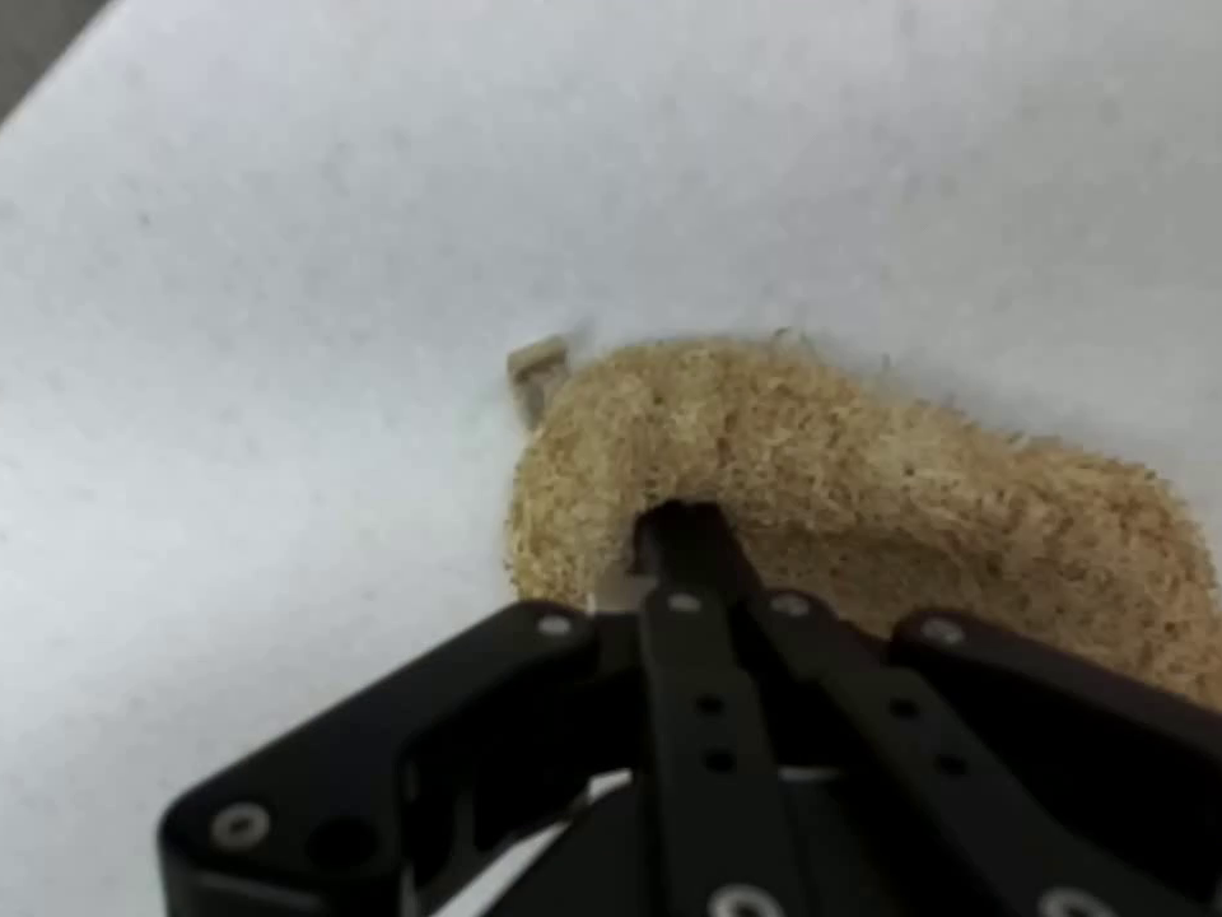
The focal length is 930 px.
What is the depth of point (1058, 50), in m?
0.135
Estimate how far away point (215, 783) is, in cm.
9.1
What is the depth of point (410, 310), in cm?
16.1
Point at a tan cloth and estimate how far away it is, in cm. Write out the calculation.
Location: (905, 511)
Opposite edges: (527, 447), (1211, 563)
Apparent size = √((1211 − 527)² + (563 − 447)²) = 694 px
True size ≈ 11.6 cm
Depth = focal length × true size / apparent size = 930 × 11.6 / 694 = 15.5 cm
